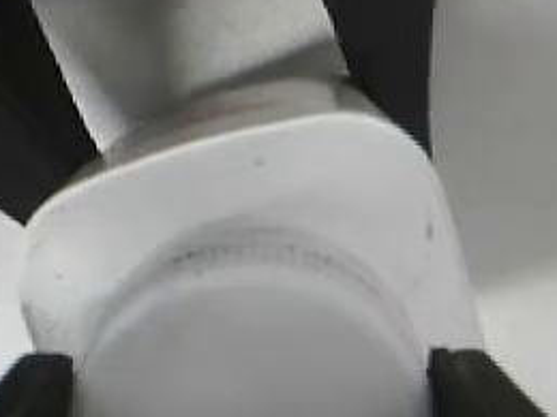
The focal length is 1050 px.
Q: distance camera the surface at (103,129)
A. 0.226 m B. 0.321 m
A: A
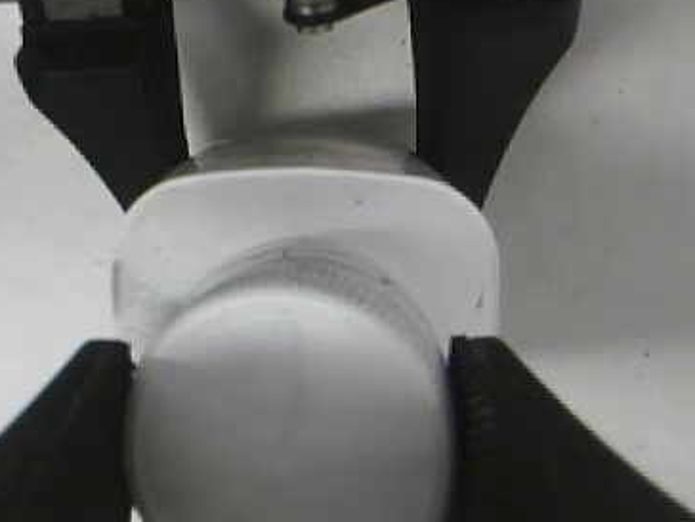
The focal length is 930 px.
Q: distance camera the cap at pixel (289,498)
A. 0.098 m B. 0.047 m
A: A
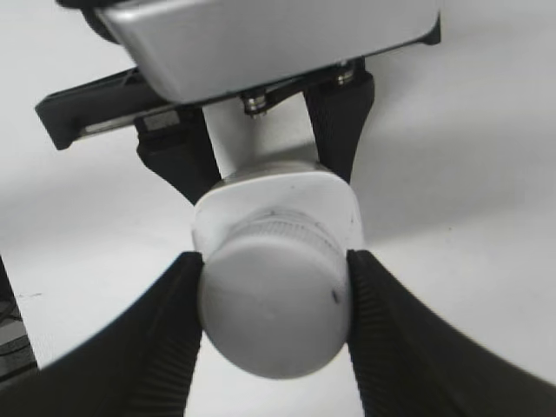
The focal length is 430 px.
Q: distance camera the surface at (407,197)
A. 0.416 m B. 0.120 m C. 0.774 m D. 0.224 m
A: D
